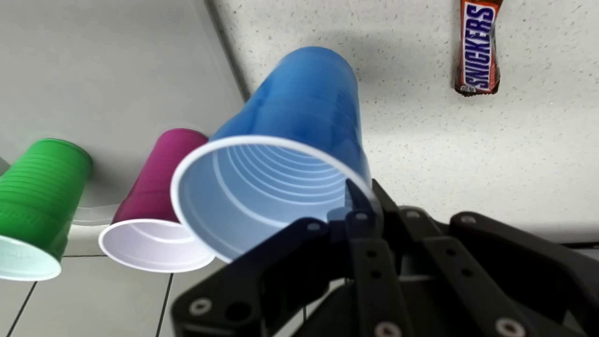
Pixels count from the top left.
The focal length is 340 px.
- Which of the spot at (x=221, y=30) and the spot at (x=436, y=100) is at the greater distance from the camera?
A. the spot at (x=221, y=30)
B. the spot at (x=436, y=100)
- B. the spot at (x=436, y=100)
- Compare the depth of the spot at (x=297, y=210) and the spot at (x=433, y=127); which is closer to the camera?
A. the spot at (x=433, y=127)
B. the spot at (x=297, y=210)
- B. the spot at (x=297, y=210)
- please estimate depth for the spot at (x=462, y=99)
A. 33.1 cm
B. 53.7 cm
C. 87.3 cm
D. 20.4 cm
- A. 33.1 cm
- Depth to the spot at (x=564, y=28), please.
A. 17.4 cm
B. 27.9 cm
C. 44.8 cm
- B. 27.9 cm
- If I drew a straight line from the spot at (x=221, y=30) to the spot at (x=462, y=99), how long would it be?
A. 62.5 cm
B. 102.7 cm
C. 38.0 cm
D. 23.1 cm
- D. 23.1 cm
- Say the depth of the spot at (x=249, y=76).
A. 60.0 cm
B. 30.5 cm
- B. 30.5 cm
